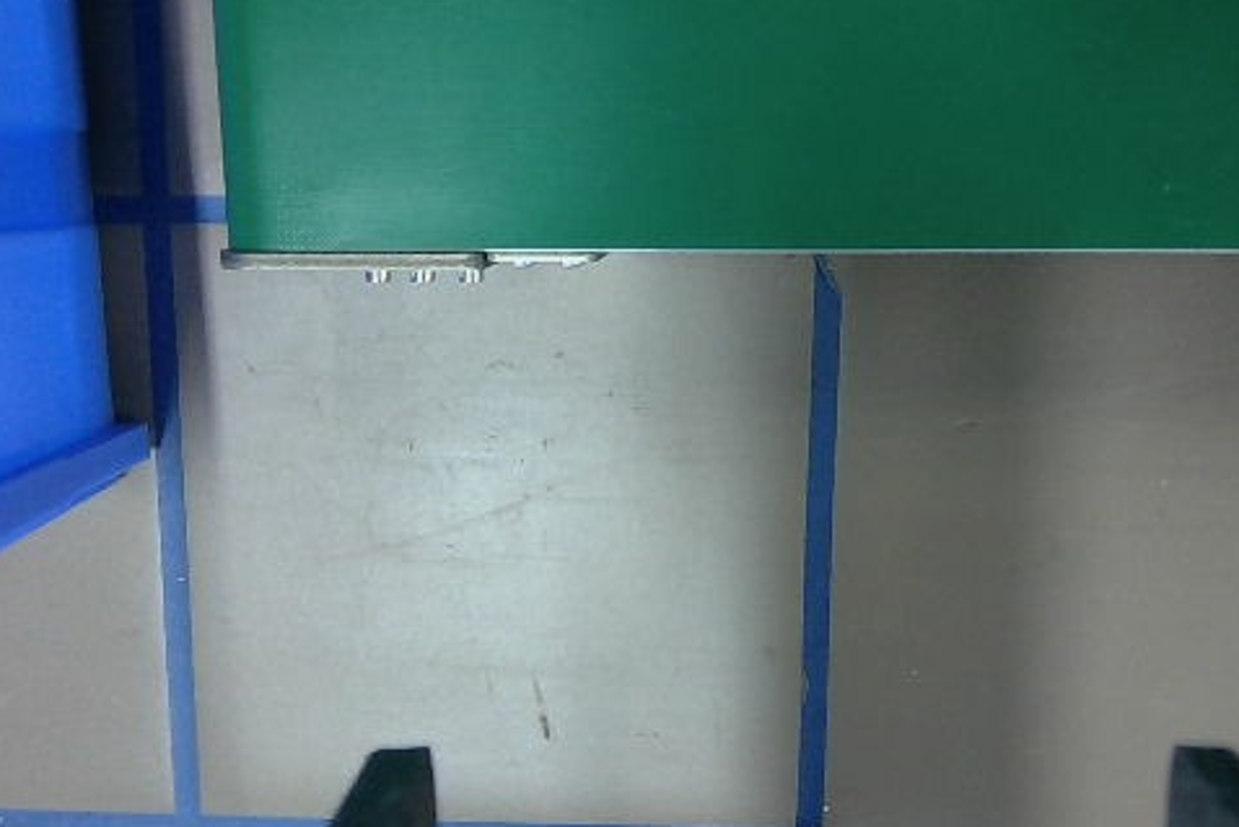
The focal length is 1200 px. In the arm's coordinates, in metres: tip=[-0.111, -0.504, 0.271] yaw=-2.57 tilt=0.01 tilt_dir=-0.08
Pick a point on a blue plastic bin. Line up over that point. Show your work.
Blue plastic bin: pixel (1, 436)
Where the gripper would land: (763, 413)
Offset right in the image ≈ -0.233 m
Offset up in the image ≈ 0.009 m
Image right, in the arm's axes = (cos(yaw), sin(yaw)) = (cos(-2.57), sin(-2.57)) = (-0.841, -0.541)
Image up, in the arm's axes = (-sin(yaw), cos(yaw)) = (0.541, -0.841)
Move = offset right × image right + offset up × image up = -0.233 × (-0.841, -0.541) + 0.009 × (0.541, -0.841) = (0.201, 0.118) m
New position = tip + move = (-0.111, -0.504) + (0.201, 0.118) = (0.090, -0.386) m
Distance to move = √(0.201² + 0.118²) = 0.233 m
Lined up before moving (within 0.02 m)? 0.233 ≥ 0.02, so no
